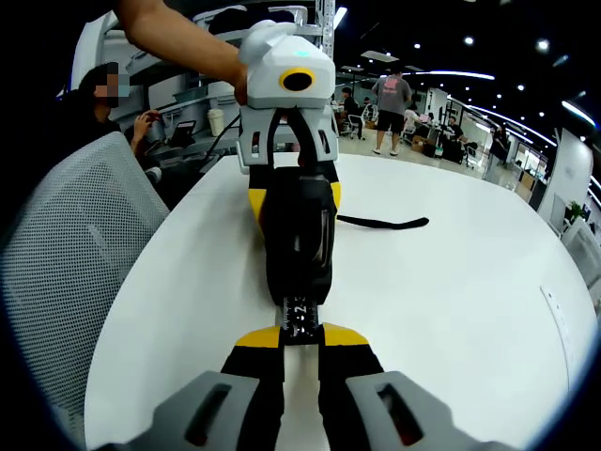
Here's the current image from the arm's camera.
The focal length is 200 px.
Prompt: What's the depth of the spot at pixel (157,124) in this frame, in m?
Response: Roughly 0.938 m.

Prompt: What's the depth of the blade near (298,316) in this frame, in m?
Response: Roughly 0.119 m.

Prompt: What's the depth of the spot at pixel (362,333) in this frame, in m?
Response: Roughly 0.131 m.

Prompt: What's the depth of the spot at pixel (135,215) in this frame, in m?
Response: Roughly 0.199 m.

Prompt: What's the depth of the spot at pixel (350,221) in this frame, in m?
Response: Roughly 0.232 m.

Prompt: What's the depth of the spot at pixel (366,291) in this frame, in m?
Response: Roughly 0.160 m.

